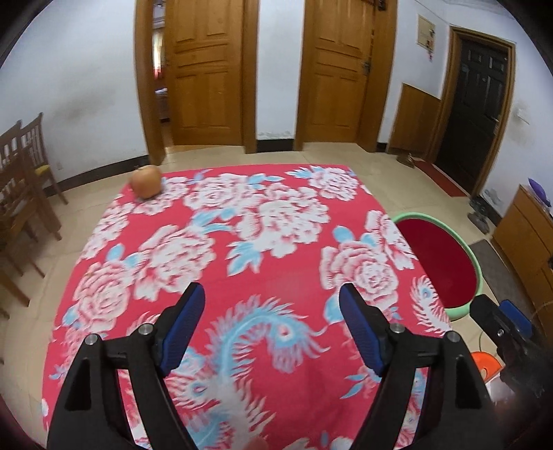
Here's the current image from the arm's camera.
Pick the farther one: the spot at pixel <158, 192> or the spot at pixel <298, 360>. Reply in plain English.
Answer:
In this photo, of the spot at pixel <158, 192> and the spot at pixel <298, 360>, the more distant one is the spot at pixel <158, 192>.
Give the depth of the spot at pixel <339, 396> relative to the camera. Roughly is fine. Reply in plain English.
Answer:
The spot at pixel <339, 396> is at a depth of 148 millimeters.
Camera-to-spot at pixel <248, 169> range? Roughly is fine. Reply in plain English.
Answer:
As far as I can tell, the spot at pixel <248, 169> is 455 millimeters from the camera.
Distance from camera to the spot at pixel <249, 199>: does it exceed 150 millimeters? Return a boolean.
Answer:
True
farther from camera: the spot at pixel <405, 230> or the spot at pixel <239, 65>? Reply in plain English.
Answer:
Depth comparison of the spot at pixel <405, 230> and the spot at pixel <239, 65>: the farther is the spot at pixel <239, 65>.
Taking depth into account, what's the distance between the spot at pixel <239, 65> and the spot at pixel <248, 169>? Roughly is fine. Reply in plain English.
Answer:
The spot at pixel <248, 169> lies at a distance from the spot at pixel <239, 65> of about 1617 millimeters.
